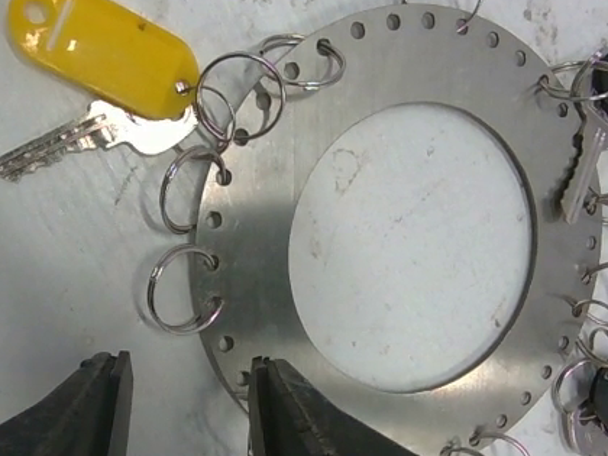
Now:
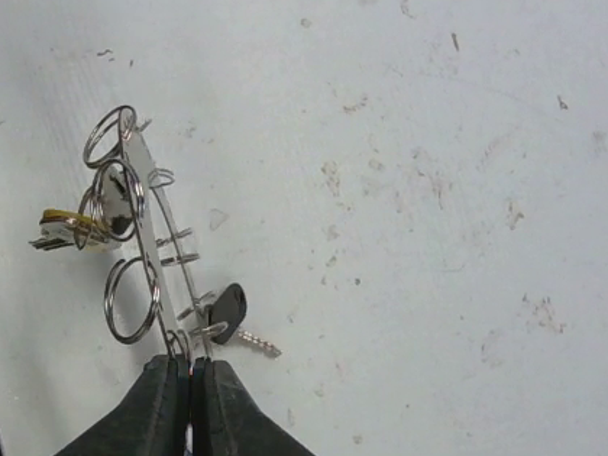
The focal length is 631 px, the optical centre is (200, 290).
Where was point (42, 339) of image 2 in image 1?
out of view
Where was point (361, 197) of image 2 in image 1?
[596, 55]
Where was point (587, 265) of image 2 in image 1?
out of view
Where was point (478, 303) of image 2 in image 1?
out of view
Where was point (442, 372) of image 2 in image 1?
out of view
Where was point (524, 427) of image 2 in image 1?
out of view
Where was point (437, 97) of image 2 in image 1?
out of view
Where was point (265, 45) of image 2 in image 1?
out of view
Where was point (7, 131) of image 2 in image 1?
out of view
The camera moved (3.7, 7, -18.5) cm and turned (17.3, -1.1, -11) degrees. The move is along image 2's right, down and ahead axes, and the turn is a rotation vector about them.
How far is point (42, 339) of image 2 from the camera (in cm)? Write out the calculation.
Match in image 1: out of view, so can't triangulate
Estimated depth ≈ 33.3 cm
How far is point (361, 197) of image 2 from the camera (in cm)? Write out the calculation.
Match in image 1: (596, 55)
Lens distortion: small
Without the rotation = (596, 55) rotated by (-17.3, 1.1, 11) degrees = (613, 329)
Parallax in x = 613 − 361 = 252 px
Pixels from centre = 613 − 200 = 413 px
Depth = (focal length × move right − pixels from centre × move ahead) / parallax = (631 × 3.7 − 413 × (-18.5)) / 252 = (2334.7 − (-7640.5)) / 252 = 9975.2 / 252 = 39.6 cm
